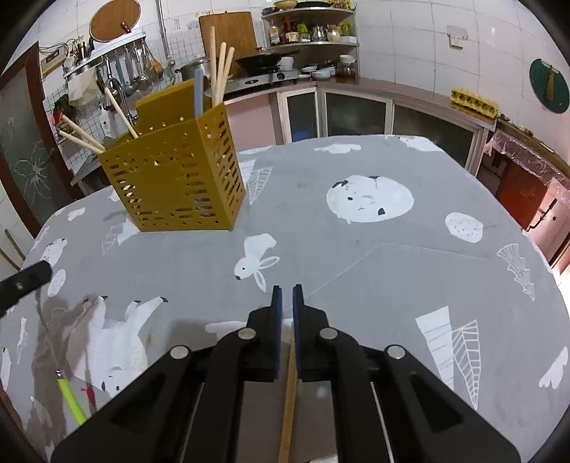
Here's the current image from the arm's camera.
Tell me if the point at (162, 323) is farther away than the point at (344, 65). No.
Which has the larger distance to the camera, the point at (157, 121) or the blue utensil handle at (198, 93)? point at (157, 121)
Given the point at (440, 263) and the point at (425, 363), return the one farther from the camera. point at (440, 263)
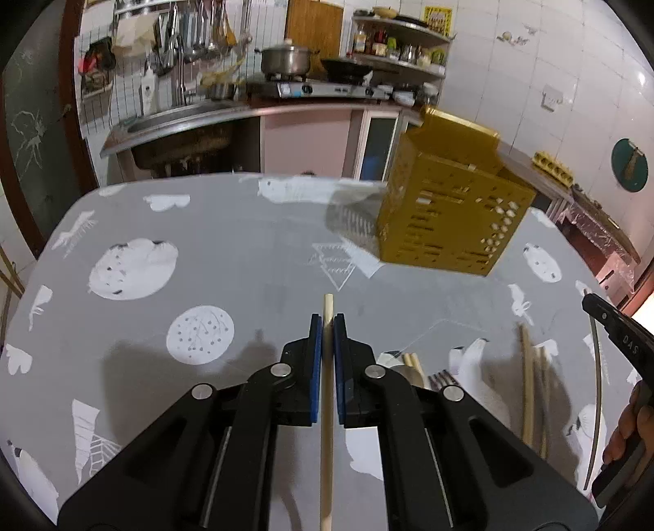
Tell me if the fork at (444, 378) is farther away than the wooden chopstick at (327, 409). Yes.
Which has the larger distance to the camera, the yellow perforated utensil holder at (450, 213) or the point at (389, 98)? point at (389, 98)
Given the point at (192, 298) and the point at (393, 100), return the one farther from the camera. point at (393, 100)
